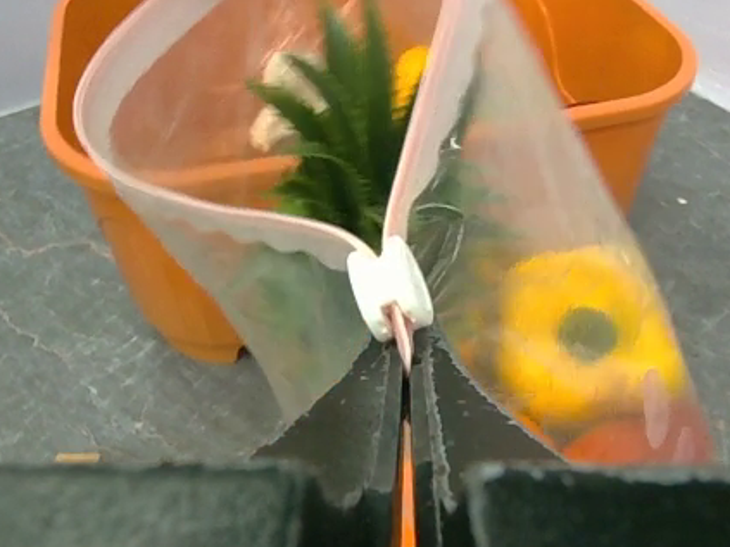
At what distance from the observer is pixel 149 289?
44.2cm

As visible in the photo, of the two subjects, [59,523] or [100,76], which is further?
[100,76]

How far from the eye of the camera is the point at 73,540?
0.03 meters

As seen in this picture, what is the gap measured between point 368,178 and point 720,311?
0.41 metres

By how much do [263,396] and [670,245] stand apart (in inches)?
12.73

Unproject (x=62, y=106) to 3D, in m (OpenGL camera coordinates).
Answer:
(-0.163, 0.091, -0.412)

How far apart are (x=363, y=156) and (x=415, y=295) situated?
0.07 meters

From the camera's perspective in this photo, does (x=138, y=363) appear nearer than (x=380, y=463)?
No

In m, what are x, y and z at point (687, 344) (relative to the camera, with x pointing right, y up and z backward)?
(0.217, -0.047, -0.488)

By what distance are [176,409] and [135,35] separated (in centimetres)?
30.5

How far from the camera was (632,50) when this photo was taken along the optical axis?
495 millimetres

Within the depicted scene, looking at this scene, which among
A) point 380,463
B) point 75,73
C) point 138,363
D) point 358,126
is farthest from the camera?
point 138,363

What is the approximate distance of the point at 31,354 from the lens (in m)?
0.50

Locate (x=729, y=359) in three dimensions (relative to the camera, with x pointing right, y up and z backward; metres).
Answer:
(0.240, -0.057, -0.478)

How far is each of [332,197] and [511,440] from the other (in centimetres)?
10.5

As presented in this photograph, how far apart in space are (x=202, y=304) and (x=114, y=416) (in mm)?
96

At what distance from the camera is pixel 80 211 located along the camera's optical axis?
60.6cm

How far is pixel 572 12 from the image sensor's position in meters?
0.56

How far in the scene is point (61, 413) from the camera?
1.536 feet

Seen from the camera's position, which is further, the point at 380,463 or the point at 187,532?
the point at 380,463

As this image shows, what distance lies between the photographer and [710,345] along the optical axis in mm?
486

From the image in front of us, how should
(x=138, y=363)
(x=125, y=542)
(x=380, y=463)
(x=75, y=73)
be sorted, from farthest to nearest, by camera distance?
(x=138, y=363)
(x=75, y=73)
(x=380, y=463)
(x=125, y=542)

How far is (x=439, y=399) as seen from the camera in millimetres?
99
